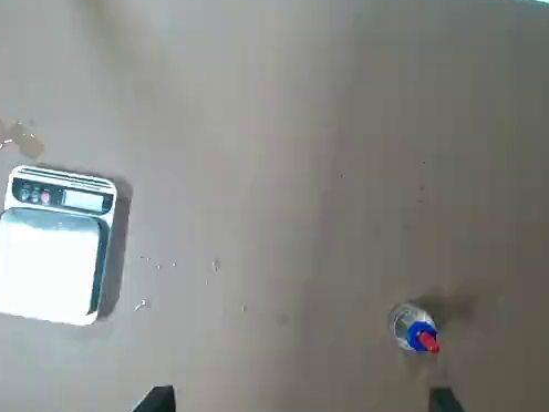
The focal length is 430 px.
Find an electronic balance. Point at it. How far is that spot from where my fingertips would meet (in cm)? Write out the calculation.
Where the fingertips would meet: at (305, 392), depth ≈ 15.6 cm
Electronic balance: at (55, 228), depth ≈ 57.5 cm
Ahead = object depth - fingertip depth = 57.5 - 15.6 = 41.9 cm
Right of the fingertips ≈ -36.1 cm
Down from the fingertips ≈ -7.3 cm
Distance = sqrt(ahead^2 + right^2 + down^2) = sqrt(41.9^2 + (-36.1)^2 + (-7.3)^2) = 55.8 cm
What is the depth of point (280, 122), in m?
0.614
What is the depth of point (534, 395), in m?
0.635
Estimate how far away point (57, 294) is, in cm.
57.6
